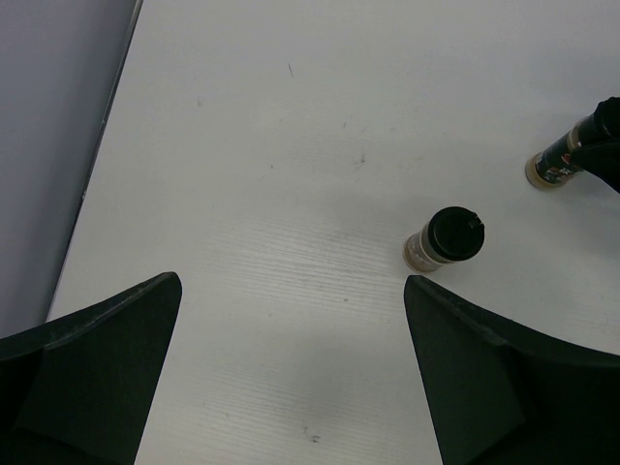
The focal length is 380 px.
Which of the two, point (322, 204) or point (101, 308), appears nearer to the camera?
point (101, 308)

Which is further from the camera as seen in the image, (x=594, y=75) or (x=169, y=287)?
(x=594, y=75)

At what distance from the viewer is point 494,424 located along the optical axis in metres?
0.08

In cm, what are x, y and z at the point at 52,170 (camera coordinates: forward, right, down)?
(41.7, -28.2, -7.6)

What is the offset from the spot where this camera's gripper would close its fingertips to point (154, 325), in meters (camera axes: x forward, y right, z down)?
(-0.027, -0.044, 0.011)

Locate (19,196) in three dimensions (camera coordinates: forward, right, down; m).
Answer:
(0.382, -0.292, -0.044)

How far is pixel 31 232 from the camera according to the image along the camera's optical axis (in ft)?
1.32

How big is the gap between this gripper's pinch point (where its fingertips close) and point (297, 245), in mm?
234

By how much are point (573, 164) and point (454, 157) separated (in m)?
0.11

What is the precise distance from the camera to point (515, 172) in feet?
1.26

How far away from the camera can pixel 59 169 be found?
1.387 feet

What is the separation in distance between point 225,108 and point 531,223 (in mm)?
341

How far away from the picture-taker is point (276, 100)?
416mm

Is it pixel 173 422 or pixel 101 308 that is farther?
pixel 173 422

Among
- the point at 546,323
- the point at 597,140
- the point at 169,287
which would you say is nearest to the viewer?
the point at 169,287

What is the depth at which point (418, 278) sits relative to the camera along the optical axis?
0.456 feet

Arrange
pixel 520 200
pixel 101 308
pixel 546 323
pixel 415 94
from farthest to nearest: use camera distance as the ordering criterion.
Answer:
pixel 415 94
pixel 520 200
pixel 546 323
pixel 101 308

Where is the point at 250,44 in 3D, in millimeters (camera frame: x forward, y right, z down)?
(432, -64, -224)

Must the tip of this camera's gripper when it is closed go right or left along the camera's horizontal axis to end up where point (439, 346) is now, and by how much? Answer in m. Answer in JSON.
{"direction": "right", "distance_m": 0.046}

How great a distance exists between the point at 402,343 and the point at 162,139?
1.082 feet

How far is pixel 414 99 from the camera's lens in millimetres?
406

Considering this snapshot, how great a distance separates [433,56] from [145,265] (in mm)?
383

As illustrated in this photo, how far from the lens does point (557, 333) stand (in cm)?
35.2

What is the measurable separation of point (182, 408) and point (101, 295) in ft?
0.46

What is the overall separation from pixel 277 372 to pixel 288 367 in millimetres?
11

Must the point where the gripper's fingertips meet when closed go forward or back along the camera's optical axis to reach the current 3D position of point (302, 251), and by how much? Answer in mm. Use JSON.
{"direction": "forward", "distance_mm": 232}

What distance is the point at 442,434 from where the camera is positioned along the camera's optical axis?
0.11 metres
